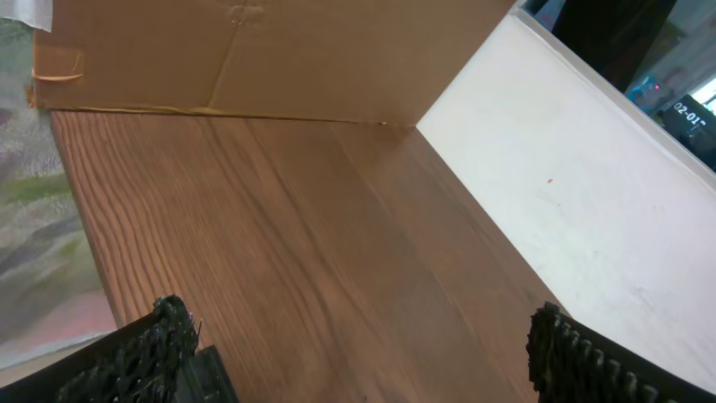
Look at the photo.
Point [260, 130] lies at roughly 25.0 inches from the camera.
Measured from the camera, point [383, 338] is 19.2 inches away.
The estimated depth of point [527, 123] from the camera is 32.4 inches.
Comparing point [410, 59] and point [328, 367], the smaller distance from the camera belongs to point [328, 367].
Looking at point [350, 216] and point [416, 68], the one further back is point [416, 68].
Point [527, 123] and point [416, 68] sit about 11.1 inches from each other.
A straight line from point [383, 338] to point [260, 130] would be 15.7 inches long.
